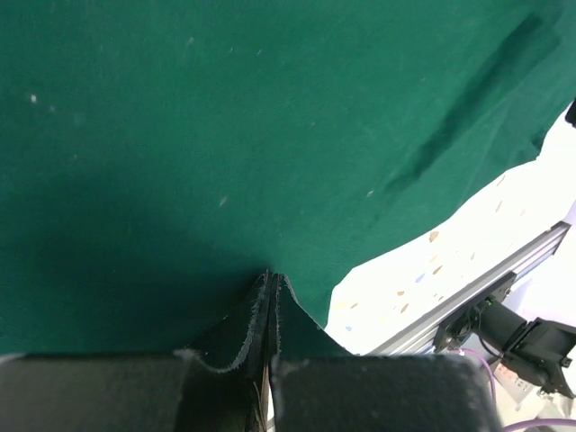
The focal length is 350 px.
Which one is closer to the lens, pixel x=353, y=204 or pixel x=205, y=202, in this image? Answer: Pixel x=205, y=202
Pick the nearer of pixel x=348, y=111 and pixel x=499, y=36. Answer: Pixel x=348, y=111
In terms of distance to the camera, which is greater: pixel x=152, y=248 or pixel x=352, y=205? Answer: Pixel x=352, y=205
